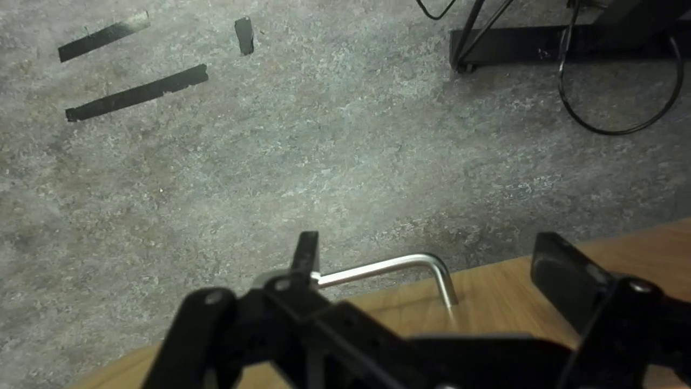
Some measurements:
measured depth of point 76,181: 45.8 inches
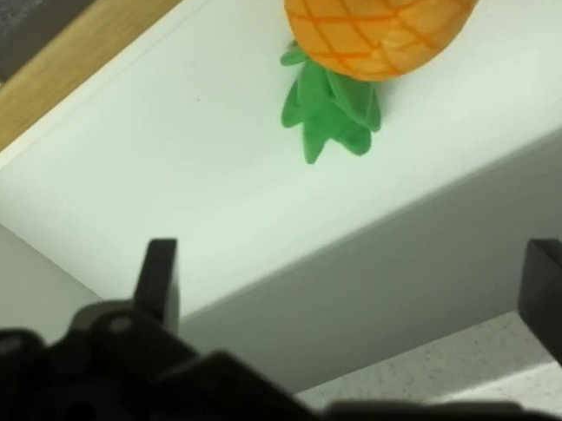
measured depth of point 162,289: 5.1 inches
